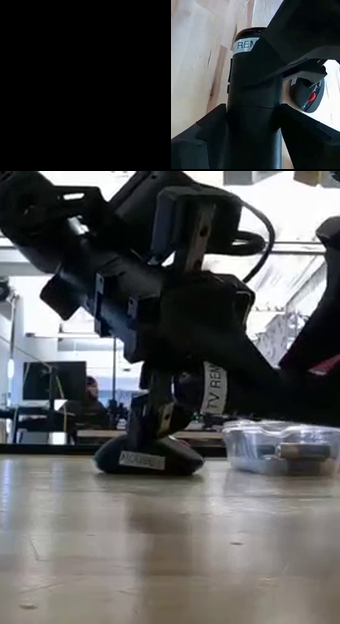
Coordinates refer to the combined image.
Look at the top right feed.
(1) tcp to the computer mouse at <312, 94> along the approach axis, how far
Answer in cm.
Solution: 11.6
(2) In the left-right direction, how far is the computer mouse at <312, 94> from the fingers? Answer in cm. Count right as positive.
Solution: +9.7
